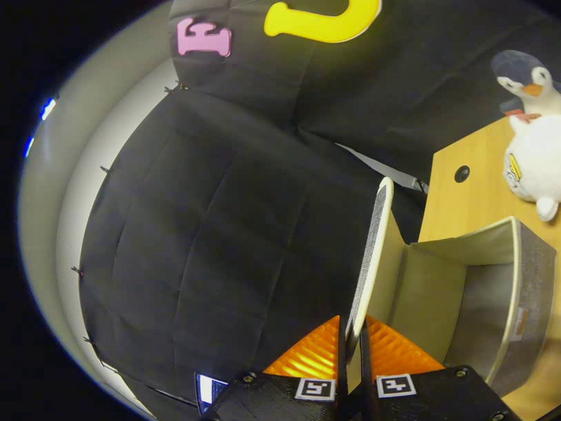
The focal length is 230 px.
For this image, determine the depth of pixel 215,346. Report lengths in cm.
Around 76.5 centimetres.
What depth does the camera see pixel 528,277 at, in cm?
I'd say 10.7 centimetres.
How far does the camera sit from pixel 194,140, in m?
It's about 0.977 metres away.
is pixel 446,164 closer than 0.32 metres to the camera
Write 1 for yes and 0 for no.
0
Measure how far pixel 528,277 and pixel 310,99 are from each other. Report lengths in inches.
34.9 inches or so.
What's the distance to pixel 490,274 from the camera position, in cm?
Roughly 24.3 centimetres.
